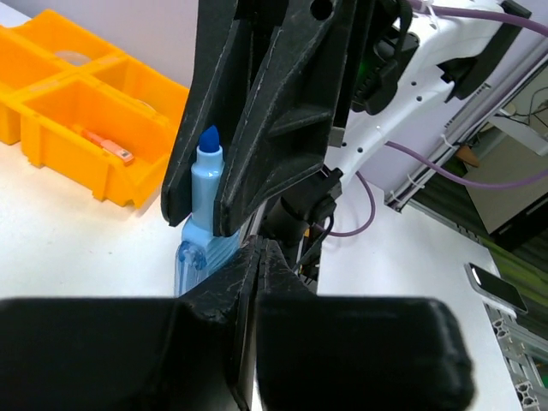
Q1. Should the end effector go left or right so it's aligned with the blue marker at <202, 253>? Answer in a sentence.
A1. With the gripper as reference, the blue marker at <202, 253> sits to the left.

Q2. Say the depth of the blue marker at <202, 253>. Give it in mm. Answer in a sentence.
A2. The blue marker at <202, 253> is at a depth of 106 mm.

